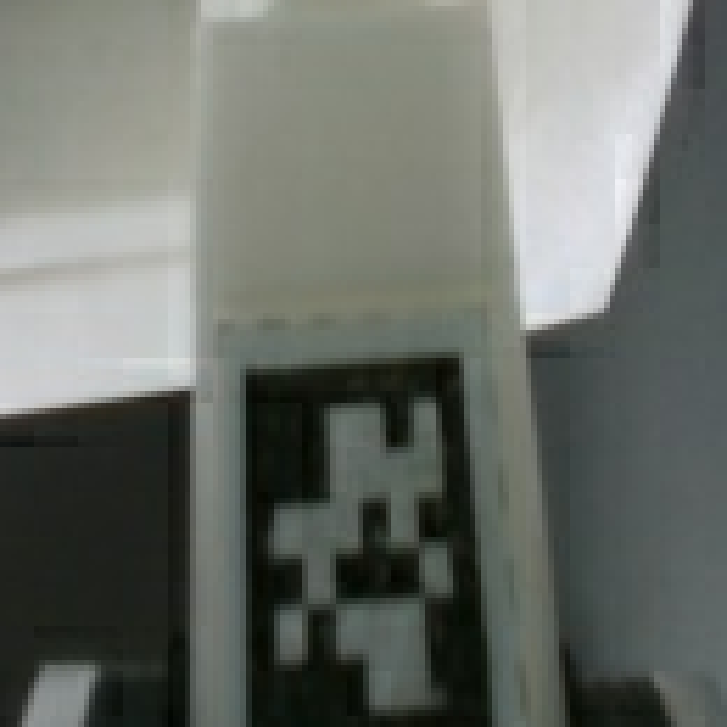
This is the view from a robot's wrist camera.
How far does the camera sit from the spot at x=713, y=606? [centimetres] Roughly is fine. about 30 centimetres
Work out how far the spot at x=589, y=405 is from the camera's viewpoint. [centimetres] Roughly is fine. about 23 centimetres
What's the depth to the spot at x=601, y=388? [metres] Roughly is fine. about 0.22 metres
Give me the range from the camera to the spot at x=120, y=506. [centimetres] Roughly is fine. about 23 centimetres
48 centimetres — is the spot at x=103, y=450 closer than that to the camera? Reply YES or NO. YES
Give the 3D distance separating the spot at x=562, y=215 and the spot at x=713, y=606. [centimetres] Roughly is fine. about 19 centimetres
